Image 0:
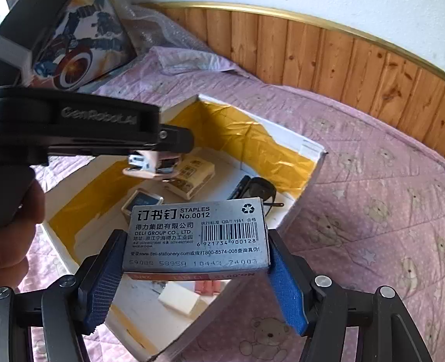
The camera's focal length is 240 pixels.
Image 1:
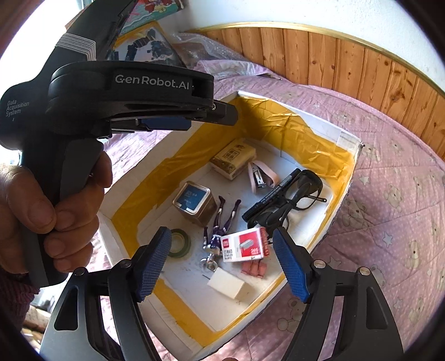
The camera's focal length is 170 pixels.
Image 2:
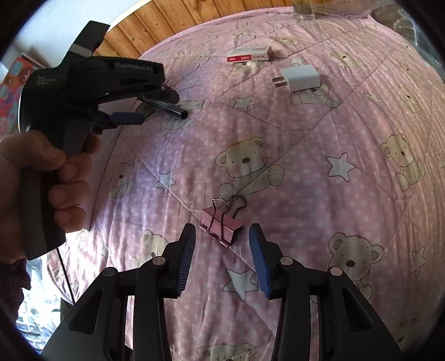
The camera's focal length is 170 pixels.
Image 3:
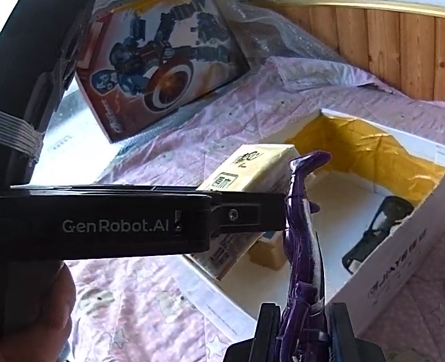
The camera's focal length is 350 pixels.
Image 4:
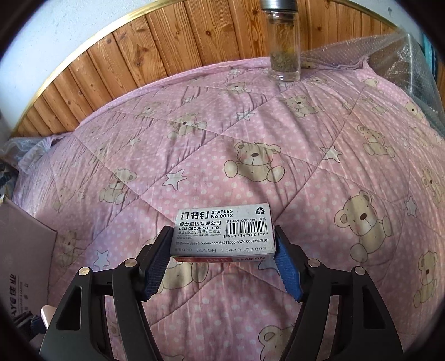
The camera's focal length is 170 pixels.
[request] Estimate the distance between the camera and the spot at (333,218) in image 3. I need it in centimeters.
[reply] about 47.0 cm
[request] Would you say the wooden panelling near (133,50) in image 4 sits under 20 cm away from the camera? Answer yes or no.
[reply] no
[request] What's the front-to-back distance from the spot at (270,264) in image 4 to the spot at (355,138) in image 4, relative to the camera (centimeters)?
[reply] about 4.7 cm
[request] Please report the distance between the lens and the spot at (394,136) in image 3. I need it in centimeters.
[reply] about 40.8 cm
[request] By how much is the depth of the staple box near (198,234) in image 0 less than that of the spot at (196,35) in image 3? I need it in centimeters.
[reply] 81.1 cm
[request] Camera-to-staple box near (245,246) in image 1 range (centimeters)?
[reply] about 20.2 cm
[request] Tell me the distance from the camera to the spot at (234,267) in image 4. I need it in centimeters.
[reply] about 11.9 cm
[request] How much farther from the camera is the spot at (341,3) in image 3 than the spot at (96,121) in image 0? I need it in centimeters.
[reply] 67.9 cm
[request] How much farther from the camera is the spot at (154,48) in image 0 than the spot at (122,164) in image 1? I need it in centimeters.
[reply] 25.5 cm
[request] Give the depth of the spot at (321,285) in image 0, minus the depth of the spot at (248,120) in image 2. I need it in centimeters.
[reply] -9.7 cm
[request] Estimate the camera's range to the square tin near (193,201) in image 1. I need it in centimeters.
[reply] about 24.2 cm
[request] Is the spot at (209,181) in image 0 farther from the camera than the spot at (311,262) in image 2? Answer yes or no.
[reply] yes
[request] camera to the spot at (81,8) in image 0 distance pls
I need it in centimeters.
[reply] about 53.3 cm
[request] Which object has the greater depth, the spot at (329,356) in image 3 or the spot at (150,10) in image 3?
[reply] the spot at (150,10) in image 3
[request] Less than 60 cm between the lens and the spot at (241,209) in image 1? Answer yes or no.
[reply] yes
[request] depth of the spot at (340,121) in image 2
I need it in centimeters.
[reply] about 13.4 cm
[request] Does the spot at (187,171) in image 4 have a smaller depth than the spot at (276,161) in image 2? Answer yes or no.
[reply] no
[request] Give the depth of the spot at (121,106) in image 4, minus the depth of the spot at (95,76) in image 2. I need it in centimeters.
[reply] 29.1 cm
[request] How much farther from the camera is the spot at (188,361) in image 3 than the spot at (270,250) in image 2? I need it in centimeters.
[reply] 26.4 cm
